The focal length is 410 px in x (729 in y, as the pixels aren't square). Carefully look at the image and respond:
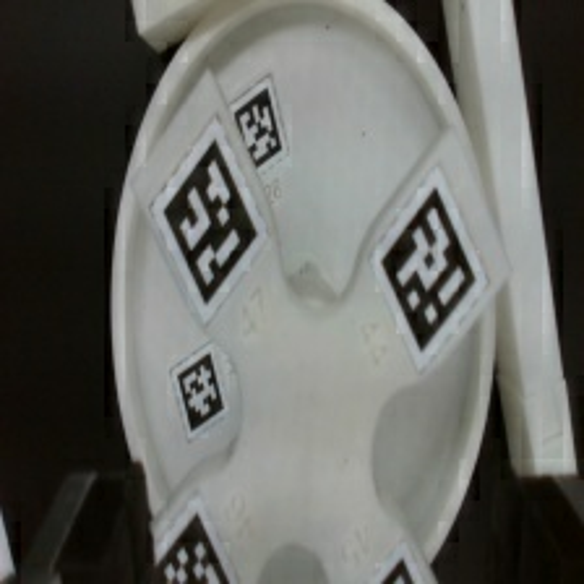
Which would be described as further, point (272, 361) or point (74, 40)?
point (74, 40)

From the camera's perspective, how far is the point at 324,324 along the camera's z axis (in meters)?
0.122

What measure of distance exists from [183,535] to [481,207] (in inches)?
4.32

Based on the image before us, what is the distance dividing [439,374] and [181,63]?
0.549 feet

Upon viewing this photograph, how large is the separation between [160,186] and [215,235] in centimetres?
1.8

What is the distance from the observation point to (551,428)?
0.205 m

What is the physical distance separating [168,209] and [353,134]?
0.416ft

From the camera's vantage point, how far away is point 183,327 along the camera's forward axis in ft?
0.758

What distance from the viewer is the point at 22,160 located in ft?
0.750

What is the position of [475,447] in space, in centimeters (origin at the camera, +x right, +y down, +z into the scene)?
(9.8, 4.9, 22.5)

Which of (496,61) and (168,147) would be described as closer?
(168,147)

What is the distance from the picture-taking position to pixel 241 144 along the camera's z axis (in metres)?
0.124

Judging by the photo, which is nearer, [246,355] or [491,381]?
[246,355]

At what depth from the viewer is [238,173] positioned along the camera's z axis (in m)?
0.123

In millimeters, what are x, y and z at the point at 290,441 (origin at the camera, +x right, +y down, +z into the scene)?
(-2, 27, 125)

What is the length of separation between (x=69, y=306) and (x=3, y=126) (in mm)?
65

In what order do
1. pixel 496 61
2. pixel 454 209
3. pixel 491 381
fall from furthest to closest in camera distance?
pixel 491 381, pixel 496 61, pixel 454 209

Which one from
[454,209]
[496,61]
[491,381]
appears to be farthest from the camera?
[491,381]

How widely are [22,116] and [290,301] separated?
0.190m

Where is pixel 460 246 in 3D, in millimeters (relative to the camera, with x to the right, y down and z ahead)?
(48, -7, 121)

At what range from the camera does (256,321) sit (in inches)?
4.86

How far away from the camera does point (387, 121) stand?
0.734 feet

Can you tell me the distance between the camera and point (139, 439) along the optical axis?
0.228 m
